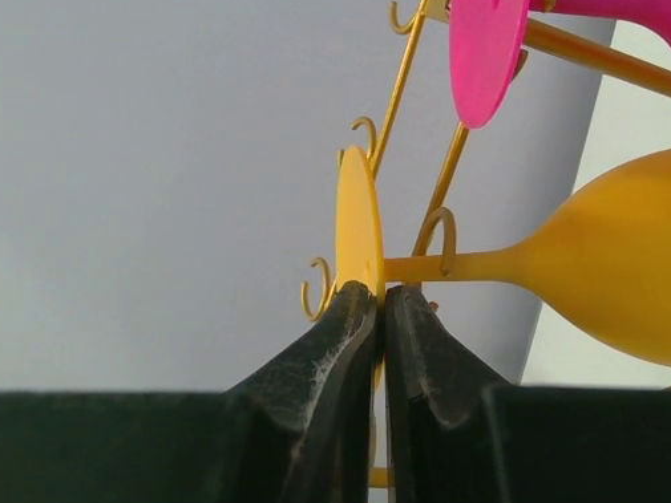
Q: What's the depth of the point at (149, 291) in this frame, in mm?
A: Depth: 647 millimetres.
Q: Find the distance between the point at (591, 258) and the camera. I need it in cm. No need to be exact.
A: That's 14 centimetres.
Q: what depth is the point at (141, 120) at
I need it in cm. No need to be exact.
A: Around 61 centimetres.
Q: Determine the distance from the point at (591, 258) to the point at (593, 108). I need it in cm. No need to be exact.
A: Somewhere around 64 centimetres.
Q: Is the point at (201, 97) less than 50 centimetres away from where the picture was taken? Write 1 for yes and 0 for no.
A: 0
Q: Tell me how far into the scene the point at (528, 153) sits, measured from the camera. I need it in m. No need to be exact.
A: 0.70 metres or so.
